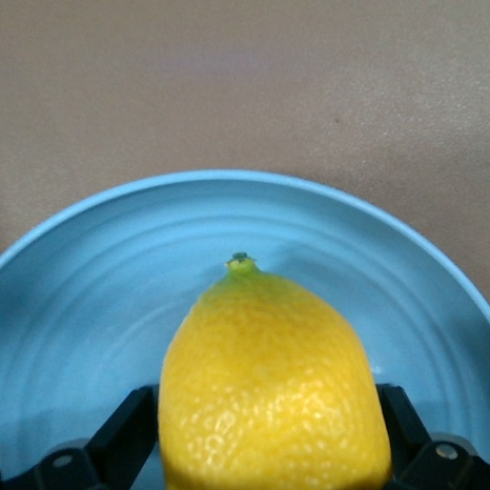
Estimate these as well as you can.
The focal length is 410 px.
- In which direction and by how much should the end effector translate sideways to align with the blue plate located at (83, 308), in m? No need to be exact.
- left: 0.06 m
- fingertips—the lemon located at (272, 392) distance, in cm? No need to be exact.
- around 8 cm
